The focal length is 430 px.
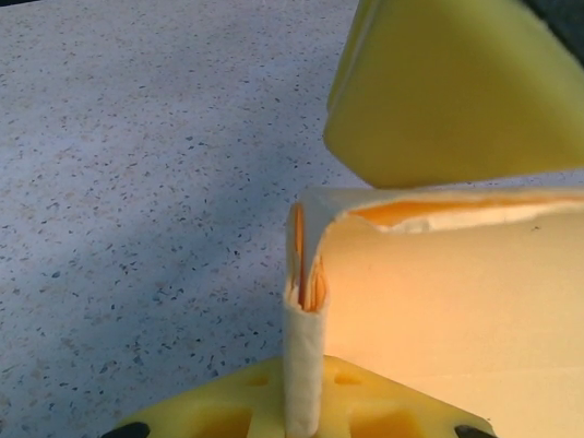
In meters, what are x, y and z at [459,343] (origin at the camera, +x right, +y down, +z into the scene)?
(0.041, 0.031, 0.104)

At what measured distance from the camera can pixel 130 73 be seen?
30.3 centimetres

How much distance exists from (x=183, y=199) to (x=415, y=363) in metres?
0.15

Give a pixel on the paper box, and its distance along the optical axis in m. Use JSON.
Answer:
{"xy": [480, 302], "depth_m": 0.101}

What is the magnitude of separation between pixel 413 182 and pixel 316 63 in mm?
292

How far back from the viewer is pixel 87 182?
222 mm

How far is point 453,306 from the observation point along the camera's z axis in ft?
0.33

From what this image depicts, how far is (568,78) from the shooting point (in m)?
0.04

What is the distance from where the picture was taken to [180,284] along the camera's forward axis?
182mm

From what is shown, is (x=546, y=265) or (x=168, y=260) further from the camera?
(x=168, y=260)

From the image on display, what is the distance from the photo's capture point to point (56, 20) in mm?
354

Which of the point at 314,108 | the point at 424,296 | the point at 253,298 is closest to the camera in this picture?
the point at 424,296

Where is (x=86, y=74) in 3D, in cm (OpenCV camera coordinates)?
(-14.3, -10.1, 29.7)

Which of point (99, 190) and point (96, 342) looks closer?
point (96, 342)

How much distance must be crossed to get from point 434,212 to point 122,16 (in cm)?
39.4

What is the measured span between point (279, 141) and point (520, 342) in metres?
0.18

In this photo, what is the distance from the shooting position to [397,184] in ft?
0.23

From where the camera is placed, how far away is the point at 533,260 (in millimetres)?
98
